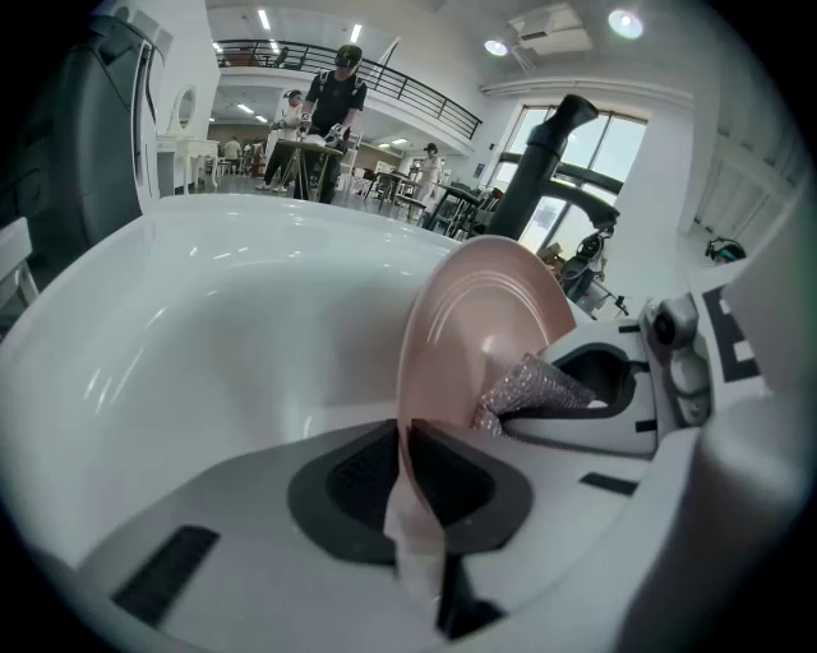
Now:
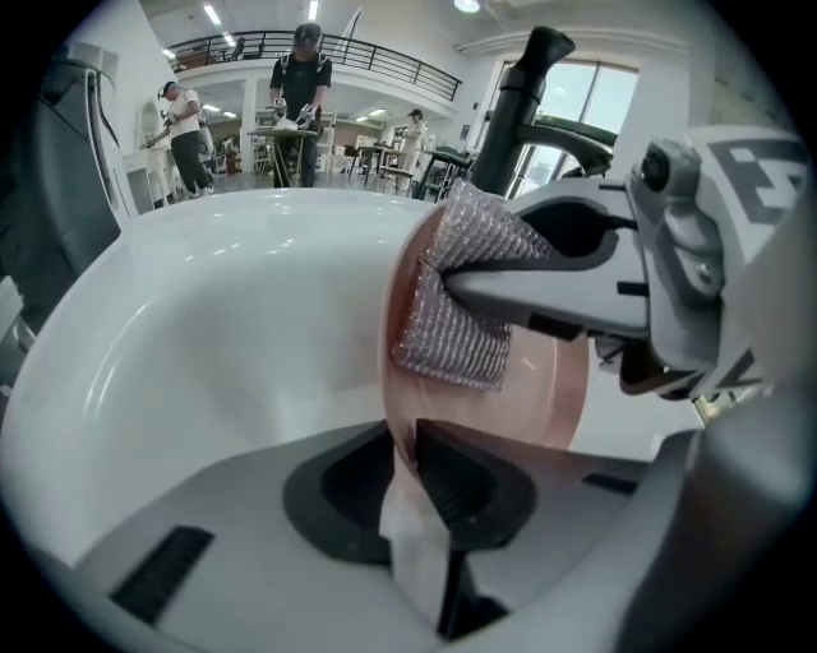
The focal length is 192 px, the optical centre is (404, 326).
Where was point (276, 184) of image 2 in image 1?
[296, 195]
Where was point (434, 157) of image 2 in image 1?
[448, 192]
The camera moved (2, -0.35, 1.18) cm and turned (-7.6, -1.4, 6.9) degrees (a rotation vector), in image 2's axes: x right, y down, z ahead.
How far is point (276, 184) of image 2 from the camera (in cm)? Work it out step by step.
In image 1: (296, 195)
Lens distortion: too large to triangulate
Estimated depth ≈ 129.0 cm
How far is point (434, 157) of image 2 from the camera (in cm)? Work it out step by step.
In image 1: (448, 192)
Lens distortion: too large to triangulate
Estimated depth ≈ 162.4 cm
